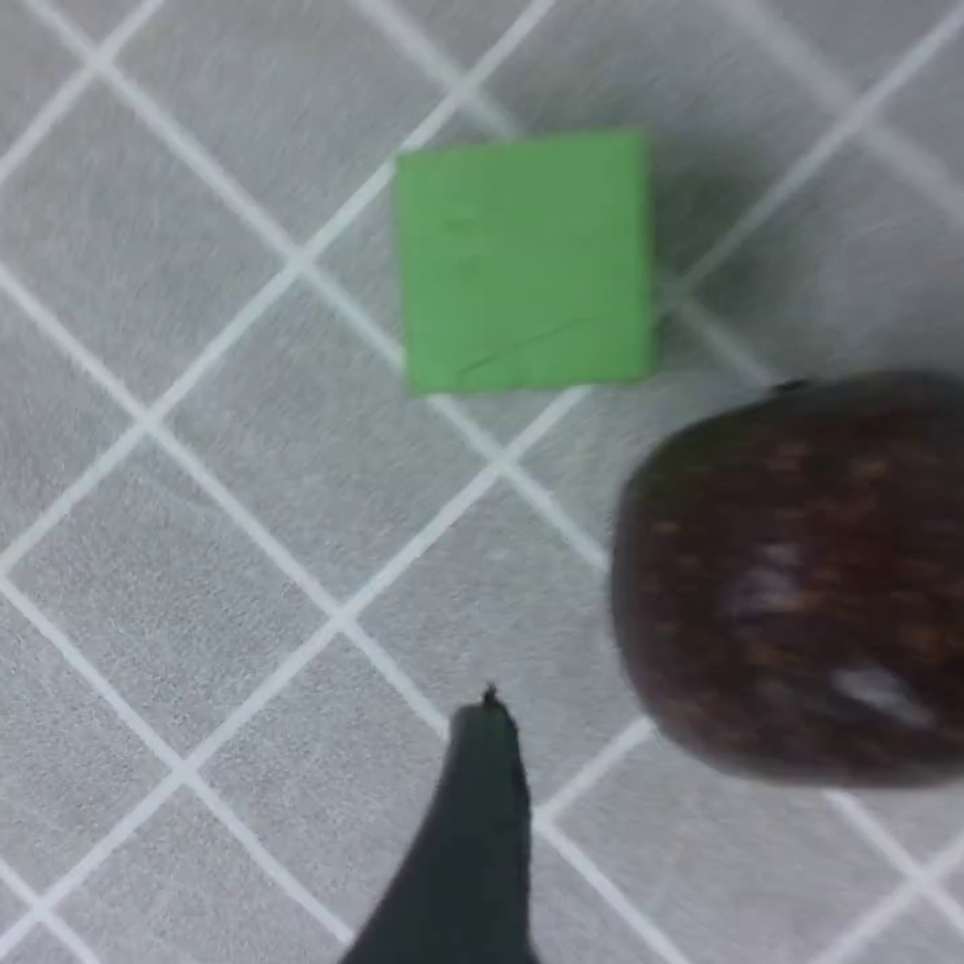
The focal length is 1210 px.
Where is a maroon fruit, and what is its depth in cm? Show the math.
Pixel: (864, 583)
Endpoints: (836, 381), (888, 787)
Size in the image = √((888 − 836)² + (787 − 381)²) = 409 px
Real size ≈ 5.2 cm
Depth = focal length × real size ÷ size in the image = 1210 × 5.2 ÷ 409 = 15.4 cm
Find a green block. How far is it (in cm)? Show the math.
Pixel: (525, 261)
Endpoints: (399, 274), (653, 254)
Size in the image = √((653 − 399)² + (274 − 254)²) = 255 px
Real size ≈ 3.5 cm
Depth = focal length × real size ÷ size in the image = 1210 × 3.5 ÷ 255 = 16.6 cm
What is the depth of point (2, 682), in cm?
21.8
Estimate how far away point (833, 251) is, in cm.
19.4
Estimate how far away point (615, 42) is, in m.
0.196
